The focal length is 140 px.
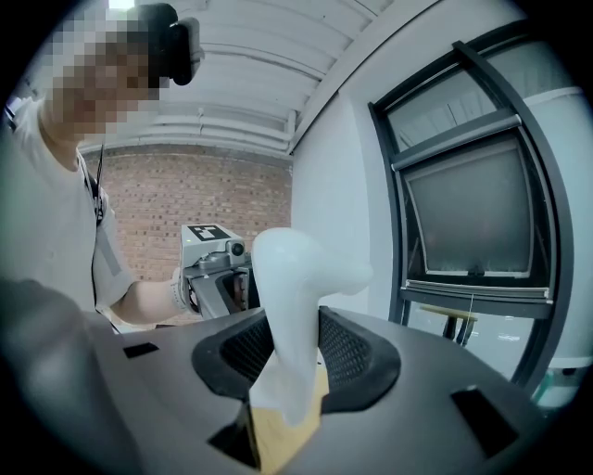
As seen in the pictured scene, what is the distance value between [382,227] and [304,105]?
5.115 ft

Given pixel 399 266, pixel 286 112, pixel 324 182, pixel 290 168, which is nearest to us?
pixel 399 266

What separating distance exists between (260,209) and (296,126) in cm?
107.0

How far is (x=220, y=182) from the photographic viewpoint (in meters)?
1.440

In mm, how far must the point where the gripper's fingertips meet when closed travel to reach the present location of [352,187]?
863

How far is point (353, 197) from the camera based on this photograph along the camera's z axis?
808 millimetres

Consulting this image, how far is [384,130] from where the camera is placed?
88.1 cm

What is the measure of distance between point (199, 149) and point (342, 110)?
63.32 inches

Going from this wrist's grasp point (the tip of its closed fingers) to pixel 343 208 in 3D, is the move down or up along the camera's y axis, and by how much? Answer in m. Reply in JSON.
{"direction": "up", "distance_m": 0.236}

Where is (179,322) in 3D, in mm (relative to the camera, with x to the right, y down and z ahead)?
(-1290, 946, 1112)

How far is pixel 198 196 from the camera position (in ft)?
4.363

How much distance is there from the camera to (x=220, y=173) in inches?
56.77

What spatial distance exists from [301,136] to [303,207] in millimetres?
981

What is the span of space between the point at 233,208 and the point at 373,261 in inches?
57.45

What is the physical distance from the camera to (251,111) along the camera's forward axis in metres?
1.283

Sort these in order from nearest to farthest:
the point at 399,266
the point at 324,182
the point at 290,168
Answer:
the point at 399,266 < the point at 324,182 < the point at 290,168

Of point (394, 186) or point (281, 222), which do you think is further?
point (281, 222)

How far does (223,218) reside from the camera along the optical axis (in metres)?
1.439

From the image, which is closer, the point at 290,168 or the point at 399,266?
the point at 399,266

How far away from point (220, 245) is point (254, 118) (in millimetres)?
1901

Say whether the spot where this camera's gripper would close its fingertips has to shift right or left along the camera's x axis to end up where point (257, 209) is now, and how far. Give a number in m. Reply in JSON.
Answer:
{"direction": "left", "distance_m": 0.468}

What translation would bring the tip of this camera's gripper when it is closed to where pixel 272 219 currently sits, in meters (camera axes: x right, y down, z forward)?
(-0.290, -0.253, 1.569)

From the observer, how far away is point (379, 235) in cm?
72.5

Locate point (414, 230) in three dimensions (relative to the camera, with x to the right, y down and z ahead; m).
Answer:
(0.792, -0.036, 0.785)

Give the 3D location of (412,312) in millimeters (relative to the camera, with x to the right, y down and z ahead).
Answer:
(866, 573, 797)

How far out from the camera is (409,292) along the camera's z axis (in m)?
0.678

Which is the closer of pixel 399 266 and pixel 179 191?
pixel 399 266
